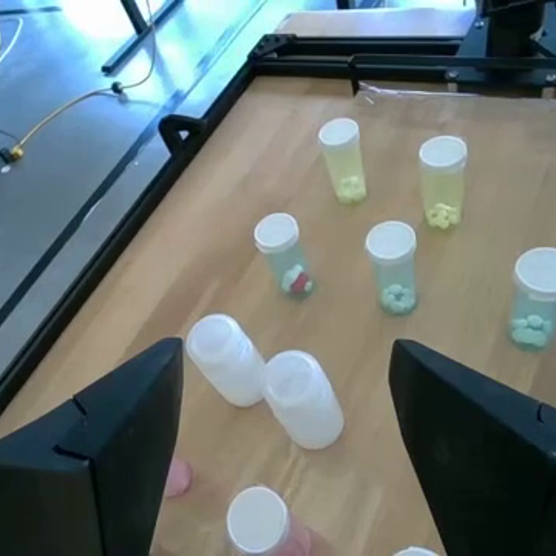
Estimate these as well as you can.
Operator: How big is the gap between the gripper tips and the pink bottles near <261, 524>?
Robot: About 12.8 centimeters straight-line.
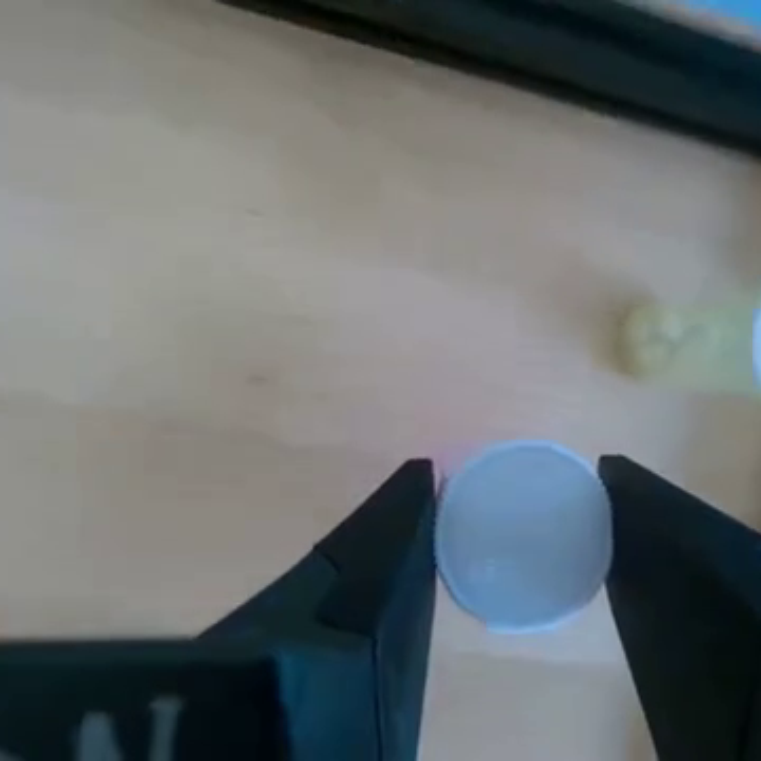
Operator: How big is the gap between the gripper tips and the pale-capped bottle?
Robot: About 1.5 centimeters straight-line.
